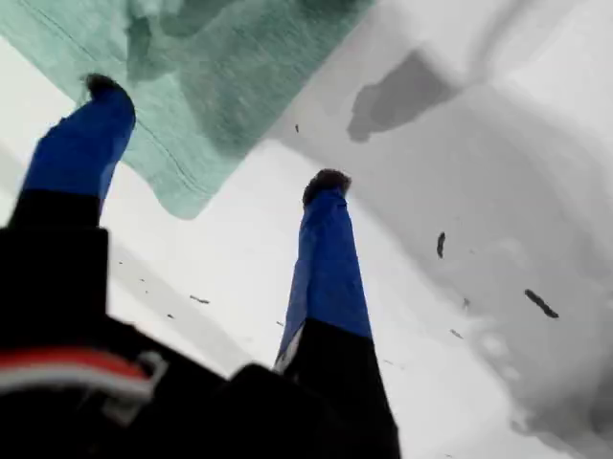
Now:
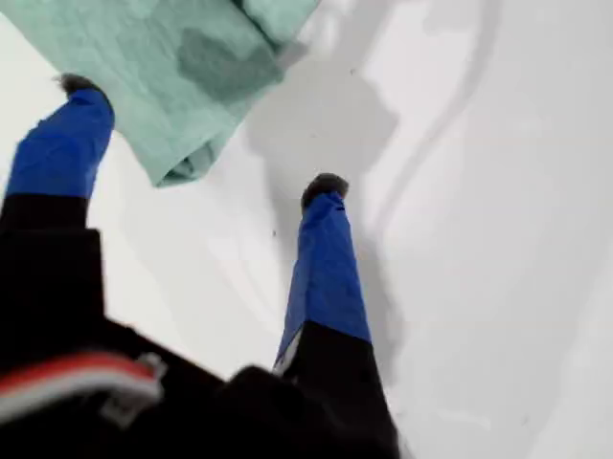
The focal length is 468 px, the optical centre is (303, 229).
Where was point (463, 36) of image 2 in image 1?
out of view
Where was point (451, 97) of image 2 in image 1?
out of view
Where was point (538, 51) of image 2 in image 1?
out of view
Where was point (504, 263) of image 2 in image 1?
out of view
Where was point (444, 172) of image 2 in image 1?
out of view
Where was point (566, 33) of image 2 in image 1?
out of view
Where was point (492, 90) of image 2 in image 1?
out of view
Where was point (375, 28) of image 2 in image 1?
out of view
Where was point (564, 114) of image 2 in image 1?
out of view
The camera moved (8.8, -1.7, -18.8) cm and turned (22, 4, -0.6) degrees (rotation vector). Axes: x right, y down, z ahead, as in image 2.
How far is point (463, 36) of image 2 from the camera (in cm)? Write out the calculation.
In image 1: out of view, so can't triangulate
Depth by eye ≈ 28.4 cm
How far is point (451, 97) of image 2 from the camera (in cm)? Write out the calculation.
In image 1: out of view, so can't triangulate
Depth by eye ≈ 30.1 cm
